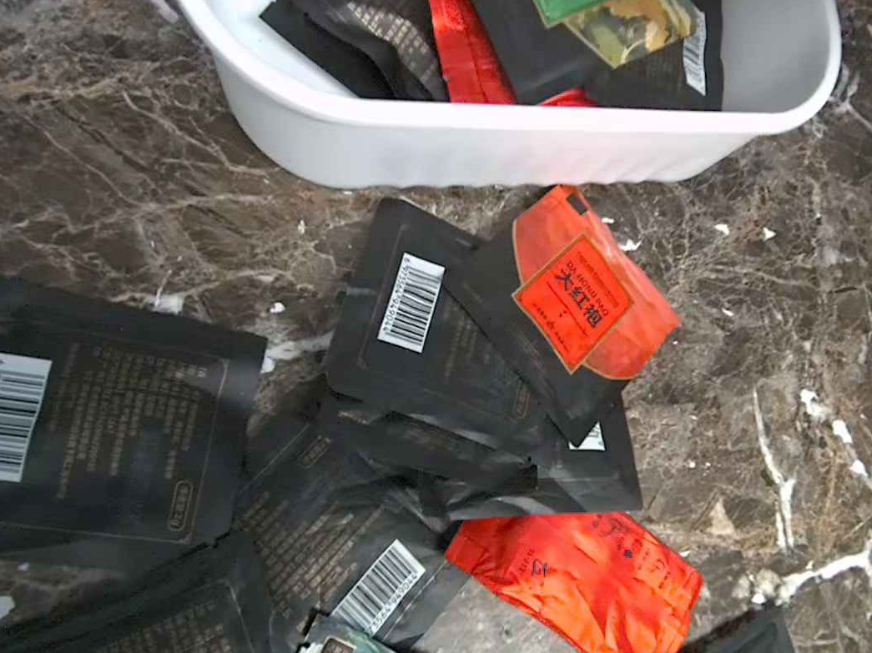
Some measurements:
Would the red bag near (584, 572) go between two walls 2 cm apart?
no
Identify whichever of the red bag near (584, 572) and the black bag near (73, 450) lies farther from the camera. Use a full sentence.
Looking at the red bag near (584, 572) and the black bag near (73, 450), the one further back is the red bag.
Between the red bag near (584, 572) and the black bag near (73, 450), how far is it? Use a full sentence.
Between the black bag near (73, 450) and the red bag near (584, 572), the distance is 17.4 cm.
